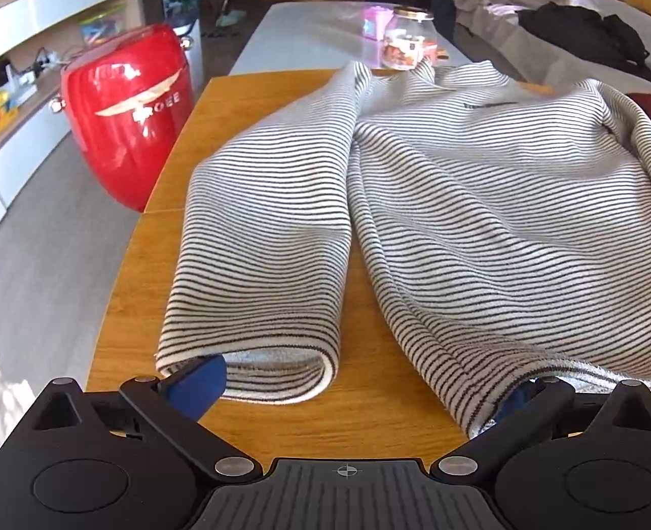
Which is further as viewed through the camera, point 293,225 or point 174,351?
point 293,225

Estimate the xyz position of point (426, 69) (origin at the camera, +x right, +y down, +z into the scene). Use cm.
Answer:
(10.1, -20.1, 34.3)

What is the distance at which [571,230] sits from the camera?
0.217m

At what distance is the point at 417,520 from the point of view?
4.6cm

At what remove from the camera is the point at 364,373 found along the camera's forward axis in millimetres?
174

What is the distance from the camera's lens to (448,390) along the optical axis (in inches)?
5.58

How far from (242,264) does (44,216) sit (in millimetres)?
1352

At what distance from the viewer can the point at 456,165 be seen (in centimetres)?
25.9

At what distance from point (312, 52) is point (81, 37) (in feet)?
6.405

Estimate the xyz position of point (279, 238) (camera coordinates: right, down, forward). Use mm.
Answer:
(-25, -14, 203)

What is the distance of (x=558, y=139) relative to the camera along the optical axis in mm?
280

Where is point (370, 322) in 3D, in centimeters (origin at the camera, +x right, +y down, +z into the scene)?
(2.3, 3.0, 19.3)

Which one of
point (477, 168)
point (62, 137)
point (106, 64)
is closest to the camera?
point (477, 168)

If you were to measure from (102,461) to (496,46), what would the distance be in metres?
1.941

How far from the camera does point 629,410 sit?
0.218ft

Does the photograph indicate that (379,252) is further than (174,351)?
Yes

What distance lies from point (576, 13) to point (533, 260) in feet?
5.220

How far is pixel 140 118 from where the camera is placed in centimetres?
55.9

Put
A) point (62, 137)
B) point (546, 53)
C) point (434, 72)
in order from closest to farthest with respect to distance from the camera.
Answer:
point (434, 72), point (546, 53), point (62, 137)

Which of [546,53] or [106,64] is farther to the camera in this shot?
[546,53]

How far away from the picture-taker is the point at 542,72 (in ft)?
3.754

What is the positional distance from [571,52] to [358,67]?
1.274 metres

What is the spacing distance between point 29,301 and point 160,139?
2.304 feet
